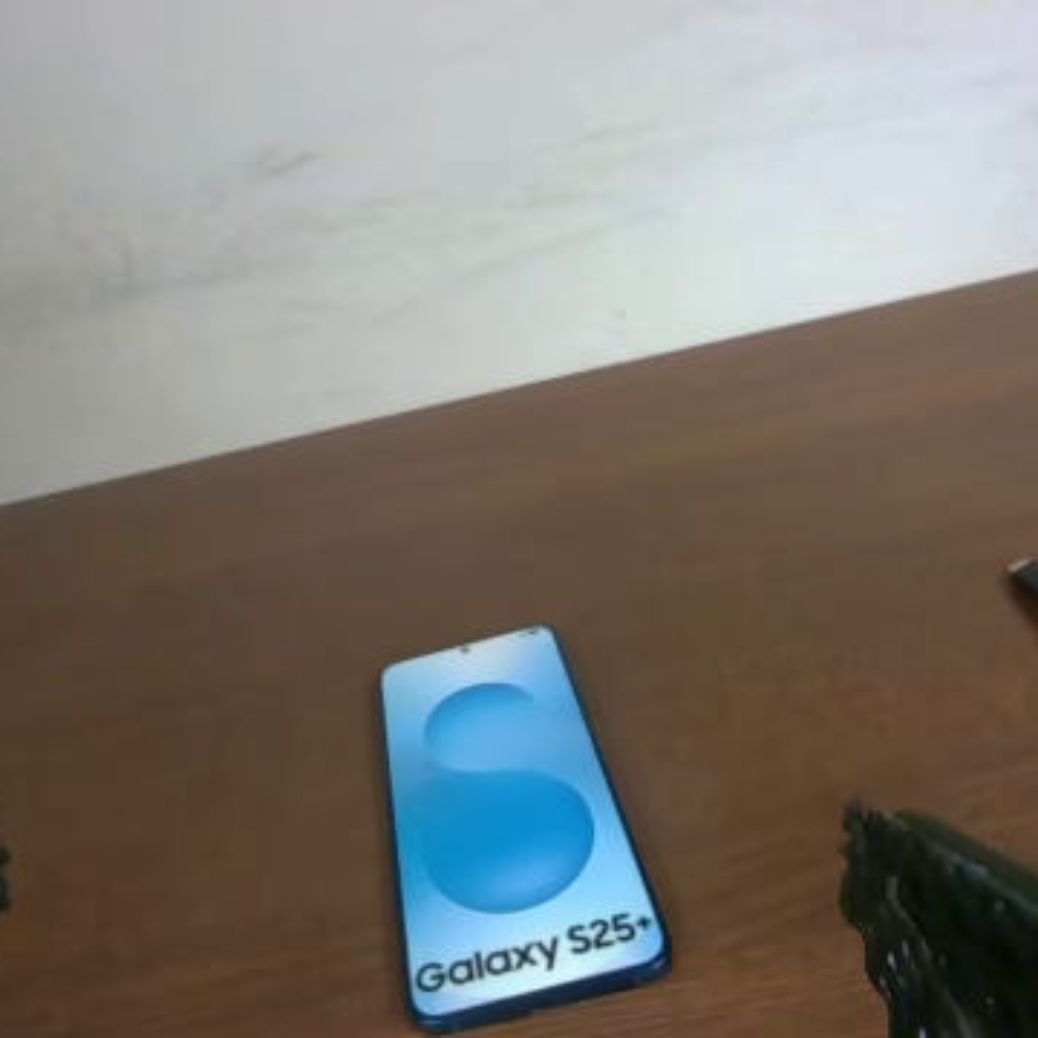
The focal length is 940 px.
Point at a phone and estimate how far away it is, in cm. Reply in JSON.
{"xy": [534, 926], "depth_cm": 27.3}
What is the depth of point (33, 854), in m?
0.347
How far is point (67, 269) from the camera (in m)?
0.563
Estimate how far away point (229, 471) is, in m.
0.602
